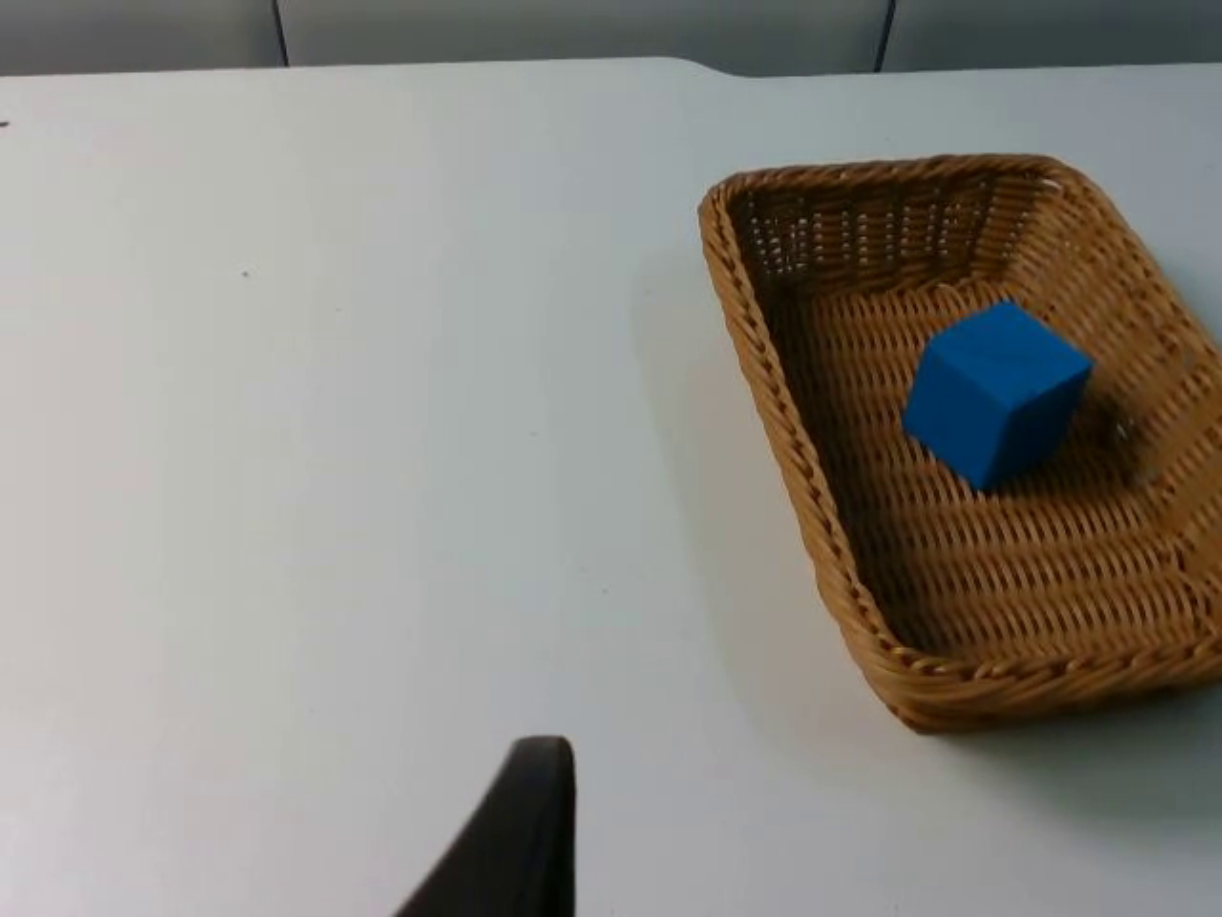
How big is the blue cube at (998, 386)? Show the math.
Actual size ~ 7.0 cm
Opposite edges: (944, 461), (1043, 326)
Apparent size = sqrt((1043 - 944)**2 + (461 - 326)**2) = 167 px
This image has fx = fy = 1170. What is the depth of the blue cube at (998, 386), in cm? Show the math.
Depth = focal length * actual size / apparent size = 1170 * 7.0 / 167 = 49.0 cm
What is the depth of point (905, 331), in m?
0.576
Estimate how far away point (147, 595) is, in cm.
46.9
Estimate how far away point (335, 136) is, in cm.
68.6
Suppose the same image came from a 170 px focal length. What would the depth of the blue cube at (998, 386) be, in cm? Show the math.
Depth = focal length * actual size / apparent size = 170 * 7.0 / 167 = 7.1 cm
